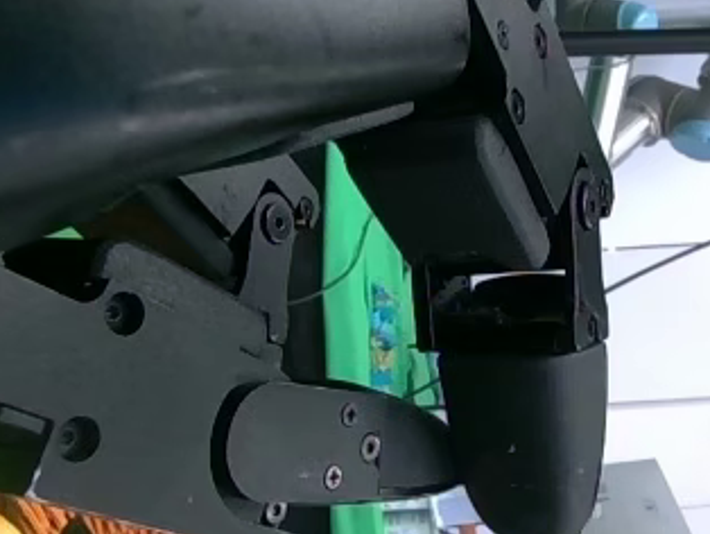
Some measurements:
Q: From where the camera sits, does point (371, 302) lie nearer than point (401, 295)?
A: yes
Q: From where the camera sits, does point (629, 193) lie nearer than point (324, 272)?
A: no
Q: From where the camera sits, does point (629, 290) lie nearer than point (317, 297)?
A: no
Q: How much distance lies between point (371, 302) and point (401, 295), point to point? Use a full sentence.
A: The 3D distance between point (371, 302) and point (401, 295) comes to 0.161 metres.
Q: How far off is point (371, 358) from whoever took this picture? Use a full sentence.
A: The distance between the lens and point (371, 358) is 0.998 metres.
